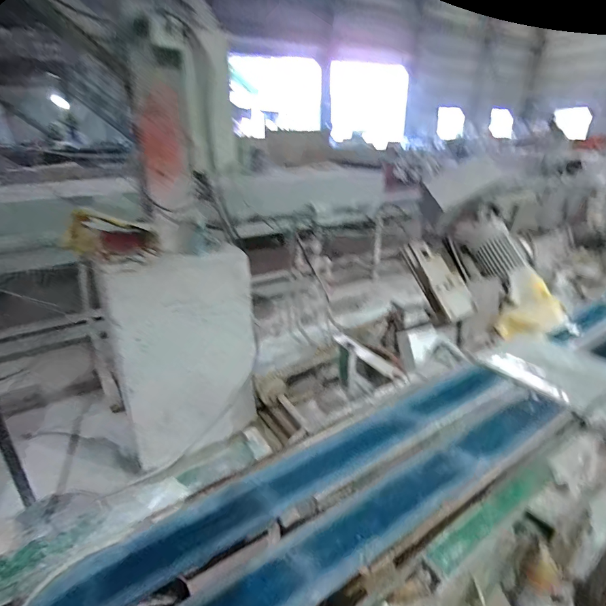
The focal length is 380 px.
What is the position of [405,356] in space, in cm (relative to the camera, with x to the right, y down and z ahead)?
(33.9, 17.4, 125.4)

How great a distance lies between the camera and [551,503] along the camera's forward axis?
747mm

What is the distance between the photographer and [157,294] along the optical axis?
130.6cm

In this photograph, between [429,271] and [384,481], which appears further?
[429,271]

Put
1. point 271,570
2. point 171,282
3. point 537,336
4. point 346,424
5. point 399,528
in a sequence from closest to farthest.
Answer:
point 271,570
point 399,528
point 346,424
point 537,336
point 171,282

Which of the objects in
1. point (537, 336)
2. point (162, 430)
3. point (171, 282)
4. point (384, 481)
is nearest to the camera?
point (384, 481)

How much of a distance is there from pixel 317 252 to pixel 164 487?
1.59m

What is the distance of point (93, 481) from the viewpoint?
1.48m

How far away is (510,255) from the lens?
1.31 m

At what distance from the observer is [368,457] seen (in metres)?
0.82

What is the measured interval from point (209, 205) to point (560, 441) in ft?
4.24

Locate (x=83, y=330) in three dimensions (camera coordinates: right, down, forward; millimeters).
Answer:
(-1111, 135, 1959)

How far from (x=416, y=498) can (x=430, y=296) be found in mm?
788

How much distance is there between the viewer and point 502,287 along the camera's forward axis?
130.3cm

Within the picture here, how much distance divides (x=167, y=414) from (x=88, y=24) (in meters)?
1.43

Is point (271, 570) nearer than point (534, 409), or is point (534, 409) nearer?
point (271, 570)

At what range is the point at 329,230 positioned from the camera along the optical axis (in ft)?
6.86

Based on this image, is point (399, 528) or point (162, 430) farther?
point (162, 430)

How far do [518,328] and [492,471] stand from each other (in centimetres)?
60.1

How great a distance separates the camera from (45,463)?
4.869 feet

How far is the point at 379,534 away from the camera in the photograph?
0.66 metres

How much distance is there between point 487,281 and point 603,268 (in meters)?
0.77

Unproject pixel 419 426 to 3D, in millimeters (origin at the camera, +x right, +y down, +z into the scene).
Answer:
(275, 291, 904)
